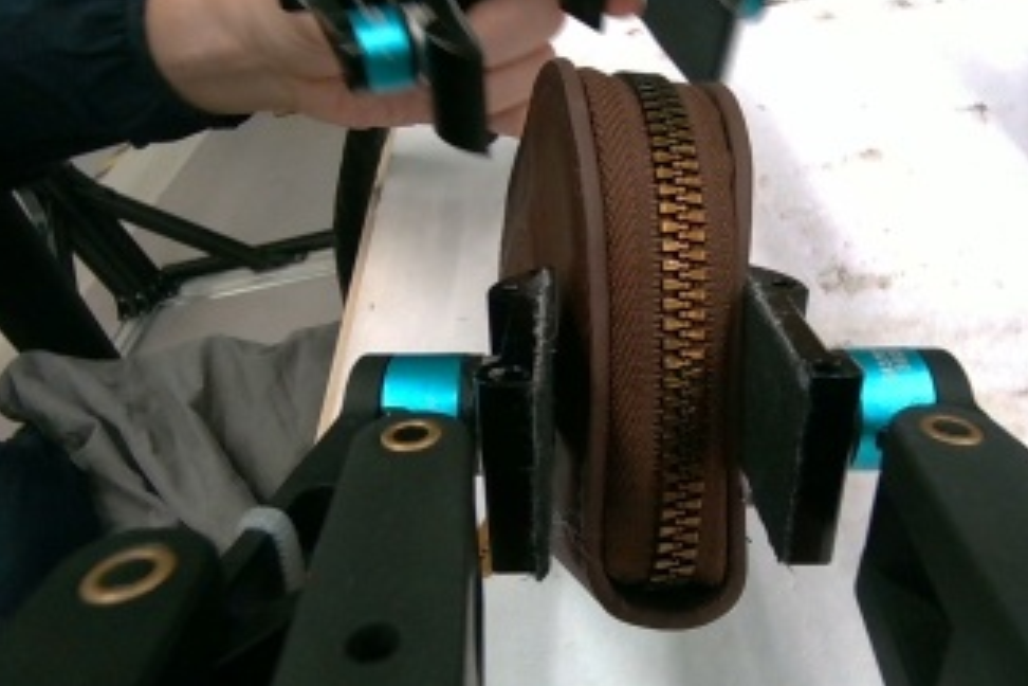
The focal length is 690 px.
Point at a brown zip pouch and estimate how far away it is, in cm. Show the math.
Location: (629, 169)
Edge pixels: (619, 617), (629, 74)
Apparent span = √((629 − 619)² + (617 − 74)²) = 543 px
Real span ≈ 8.5 cm
Depth = focal length × real span ÷ apparent span = 690 × 8.5 ÷ 543 = 10.8 cm
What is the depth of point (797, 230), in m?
0.241
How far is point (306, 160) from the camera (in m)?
1.826
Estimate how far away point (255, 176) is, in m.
1.829
